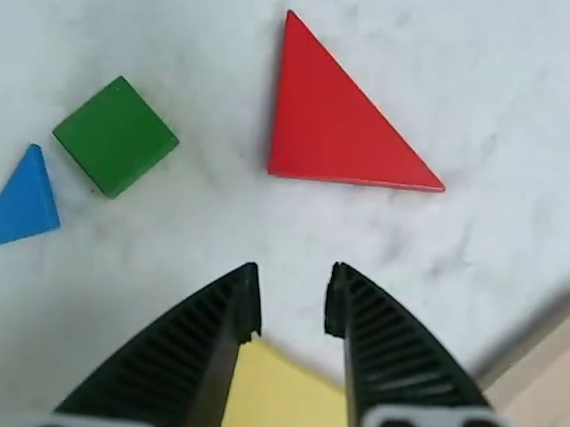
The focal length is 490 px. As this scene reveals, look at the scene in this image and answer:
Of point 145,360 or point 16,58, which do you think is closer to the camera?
point 145,360

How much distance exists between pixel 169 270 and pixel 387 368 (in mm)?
118

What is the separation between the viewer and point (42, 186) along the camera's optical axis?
7.51 inches

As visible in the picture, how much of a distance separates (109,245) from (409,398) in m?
0.141

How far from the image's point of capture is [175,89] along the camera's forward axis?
0.199m

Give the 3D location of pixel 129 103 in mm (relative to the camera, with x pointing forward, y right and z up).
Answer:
(190, -61, 43)

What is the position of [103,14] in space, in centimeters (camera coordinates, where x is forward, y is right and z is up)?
(20.2, -7.5, 8.3)

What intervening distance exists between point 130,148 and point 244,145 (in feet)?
0.146

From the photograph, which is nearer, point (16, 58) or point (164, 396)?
point (164, 396)

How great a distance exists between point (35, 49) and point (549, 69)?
0.213 meters

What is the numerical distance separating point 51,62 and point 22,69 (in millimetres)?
12

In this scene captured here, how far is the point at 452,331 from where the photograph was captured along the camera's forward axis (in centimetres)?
19.1

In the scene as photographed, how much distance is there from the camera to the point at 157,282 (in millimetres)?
190

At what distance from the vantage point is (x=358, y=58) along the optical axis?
203 mm

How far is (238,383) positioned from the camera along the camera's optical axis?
18.2cm

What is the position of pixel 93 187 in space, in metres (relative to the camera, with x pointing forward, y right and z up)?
(0.194, -0.076, 0.010)

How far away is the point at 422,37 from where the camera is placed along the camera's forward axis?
0.673 feet

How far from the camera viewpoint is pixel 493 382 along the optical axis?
18.7 cm

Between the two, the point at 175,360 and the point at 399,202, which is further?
the point at 399,202

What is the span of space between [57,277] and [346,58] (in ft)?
0.476

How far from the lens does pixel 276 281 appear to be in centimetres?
19.2
